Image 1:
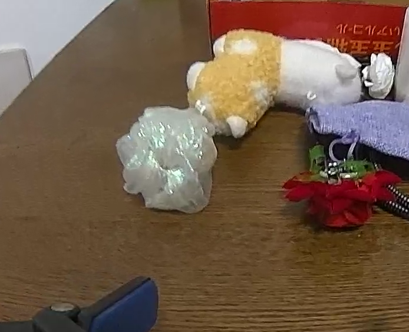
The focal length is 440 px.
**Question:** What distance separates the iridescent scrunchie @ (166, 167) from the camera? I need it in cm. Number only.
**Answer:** 25

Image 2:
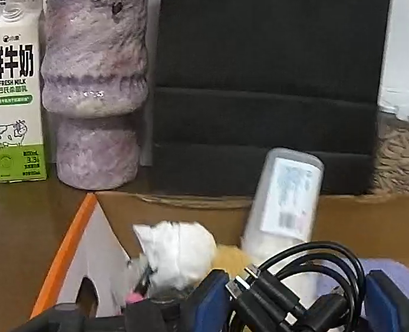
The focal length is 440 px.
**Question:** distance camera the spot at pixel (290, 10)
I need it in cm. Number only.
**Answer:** 45

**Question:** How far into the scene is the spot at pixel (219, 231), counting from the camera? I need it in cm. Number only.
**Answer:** 37

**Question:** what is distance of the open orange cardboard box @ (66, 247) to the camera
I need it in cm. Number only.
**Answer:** 27

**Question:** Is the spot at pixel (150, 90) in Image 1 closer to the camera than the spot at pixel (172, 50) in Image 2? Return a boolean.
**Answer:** true

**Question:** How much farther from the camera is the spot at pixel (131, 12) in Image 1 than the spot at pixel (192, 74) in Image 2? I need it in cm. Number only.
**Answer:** 13

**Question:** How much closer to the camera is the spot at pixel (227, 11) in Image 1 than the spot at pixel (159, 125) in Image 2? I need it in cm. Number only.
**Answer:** 12

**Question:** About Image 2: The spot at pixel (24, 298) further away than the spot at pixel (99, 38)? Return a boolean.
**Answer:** false

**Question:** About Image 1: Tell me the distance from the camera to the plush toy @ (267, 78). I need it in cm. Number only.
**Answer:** 32

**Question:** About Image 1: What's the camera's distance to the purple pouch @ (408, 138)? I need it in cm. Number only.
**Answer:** 26

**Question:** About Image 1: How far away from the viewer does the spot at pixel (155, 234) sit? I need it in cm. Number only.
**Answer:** 26

